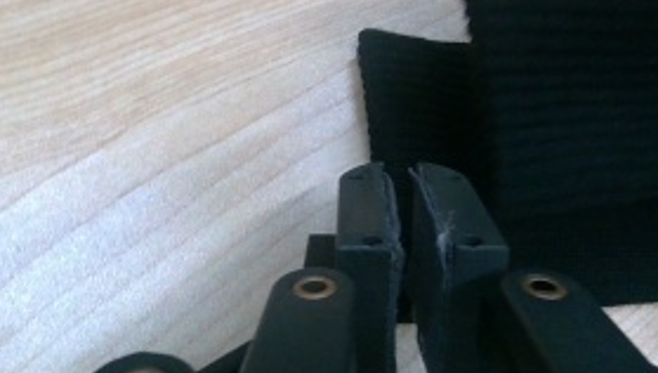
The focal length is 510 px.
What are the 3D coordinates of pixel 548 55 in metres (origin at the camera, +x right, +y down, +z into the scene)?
(0.047, -0.028, 0.107)

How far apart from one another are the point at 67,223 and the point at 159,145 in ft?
0.09

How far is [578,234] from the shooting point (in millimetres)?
107

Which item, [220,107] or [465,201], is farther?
[220,107]

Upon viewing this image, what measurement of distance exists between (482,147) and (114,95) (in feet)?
0.28

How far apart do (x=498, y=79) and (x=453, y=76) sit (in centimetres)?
1.1

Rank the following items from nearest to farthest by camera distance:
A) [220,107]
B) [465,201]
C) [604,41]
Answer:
[465,201] < [604,41] < [220,107]

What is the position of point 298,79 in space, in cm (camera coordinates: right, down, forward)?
(-0.8, -2.8, 13.3)

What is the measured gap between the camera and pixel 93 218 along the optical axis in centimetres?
11.1

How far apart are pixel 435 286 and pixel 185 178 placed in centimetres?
6.6

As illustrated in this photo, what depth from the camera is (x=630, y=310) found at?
116 mm

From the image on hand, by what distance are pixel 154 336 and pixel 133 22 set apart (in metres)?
0.08

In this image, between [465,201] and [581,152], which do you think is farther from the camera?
[581,152]

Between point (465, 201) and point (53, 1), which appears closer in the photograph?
point (465, 201)

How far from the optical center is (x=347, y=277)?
68 mm

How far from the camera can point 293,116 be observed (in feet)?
0.42

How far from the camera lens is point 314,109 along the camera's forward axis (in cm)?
13.0

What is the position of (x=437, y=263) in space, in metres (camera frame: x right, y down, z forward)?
(0.016, 0.011, 0.075)

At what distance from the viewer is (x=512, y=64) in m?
0.11

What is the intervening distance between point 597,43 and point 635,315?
0.210ft

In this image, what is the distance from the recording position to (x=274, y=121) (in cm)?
12.7

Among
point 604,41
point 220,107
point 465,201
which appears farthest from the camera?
point 220,107

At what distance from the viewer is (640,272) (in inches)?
4.58
